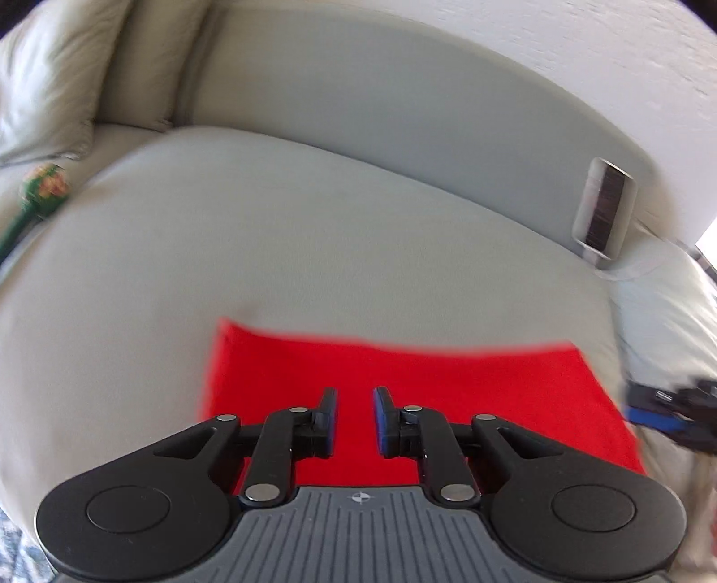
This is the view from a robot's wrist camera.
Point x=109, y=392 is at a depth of 18.1 cm.
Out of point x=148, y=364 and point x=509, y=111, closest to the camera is point x=148, y=364.
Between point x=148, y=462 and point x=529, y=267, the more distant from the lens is point x=529, y=267.
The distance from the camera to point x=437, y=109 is 45.7 cm.
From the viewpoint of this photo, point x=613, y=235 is 46.6 cm away.
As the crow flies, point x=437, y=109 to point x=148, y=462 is 56.7 cm.
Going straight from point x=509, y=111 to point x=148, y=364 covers 59.2 cm.
